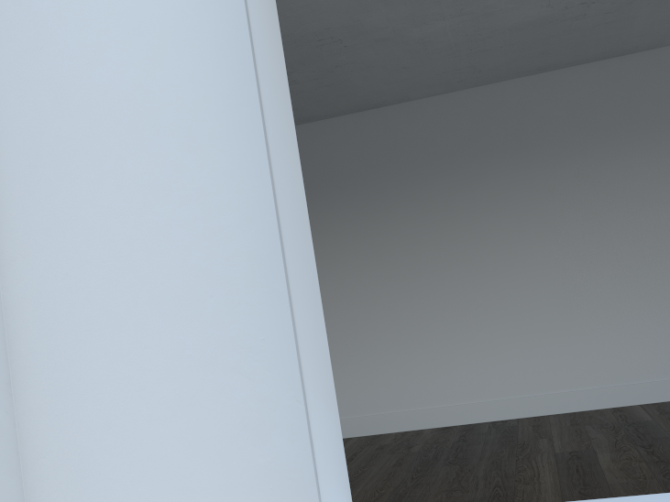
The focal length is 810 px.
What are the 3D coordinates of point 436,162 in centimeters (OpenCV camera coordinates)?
(100, -87, 805)

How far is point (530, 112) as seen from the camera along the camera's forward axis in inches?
310

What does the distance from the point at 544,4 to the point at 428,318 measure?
3283mm

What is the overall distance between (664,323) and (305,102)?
153 inches

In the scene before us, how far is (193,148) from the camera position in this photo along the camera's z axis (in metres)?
2.73

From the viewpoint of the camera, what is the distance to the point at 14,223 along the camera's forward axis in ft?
9.44

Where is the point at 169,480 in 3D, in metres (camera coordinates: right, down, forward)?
(-0.55, 0.76, 2.70)

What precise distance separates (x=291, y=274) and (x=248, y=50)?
0.84 metres

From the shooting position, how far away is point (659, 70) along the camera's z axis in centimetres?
762

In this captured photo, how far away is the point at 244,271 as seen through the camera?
267 cm

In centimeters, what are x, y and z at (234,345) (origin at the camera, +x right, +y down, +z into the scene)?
(-33, 31, 267)

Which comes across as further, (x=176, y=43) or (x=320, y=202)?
(x=320, y=202)

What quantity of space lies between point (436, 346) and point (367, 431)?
1093 millimetres

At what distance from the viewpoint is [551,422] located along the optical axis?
7280 millimetres

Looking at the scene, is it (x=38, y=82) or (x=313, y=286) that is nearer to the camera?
(x=313, y=286)

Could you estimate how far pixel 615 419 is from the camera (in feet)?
22.9

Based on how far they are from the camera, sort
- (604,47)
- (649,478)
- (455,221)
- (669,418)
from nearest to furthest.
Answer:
1. (649,478)
2. (669,418)
3. (604,47)
4. (455,221)

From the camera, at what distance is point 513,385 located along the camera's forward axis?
25.6 feet

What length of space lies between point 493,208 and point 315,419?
5.89 metres

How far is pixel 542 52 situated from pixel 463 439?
11.3 ft

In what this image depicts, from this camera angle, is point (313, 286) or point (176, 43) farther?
point (176, 43)

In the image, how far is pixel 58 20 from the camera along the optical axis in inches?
113

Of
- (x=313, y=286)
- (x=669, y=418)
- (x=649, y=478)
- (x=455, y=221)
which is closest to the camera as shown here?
(x=313, y=286)
